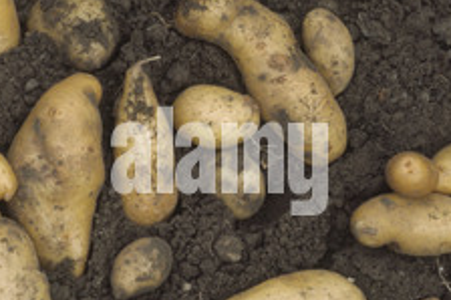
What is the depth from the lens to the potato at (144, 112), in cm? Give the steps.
Opposite edges: (132, 64), (154, 225)
Actual size parallel to the image plane ≈ 8.7 cm
Size in the image = √((154 - 132)² + (225 - 64)²) = 162 px
Focal length ≈ 1380 px
Depth = focal length × actual size / size in the image = 1380 × 8.7 / 162 = 74.1 cm
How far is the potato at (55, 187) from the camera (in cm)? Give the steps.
Opposite edges: (70, 76), (75, 276)
Actual size parallel to the image plane ≈ 10.6 cm
Size in the image = √((75 - 70)² + (276 - 76)²) = 200 px
Depth = focal length × actual size / size in the image = 1380 × 10.6 / 200 = 73.1 cm
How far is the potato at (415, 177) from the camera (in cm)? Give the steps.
Opposite edges: (384, 174), (439, 174)
Actual size parallel to the image plane ≈ 3.0 cm
Size in the image = 439 - 384 = 55 px
Depth = focal length × actual size / size in the image = 1380 × 3.0 / 55 = 75.3 cm
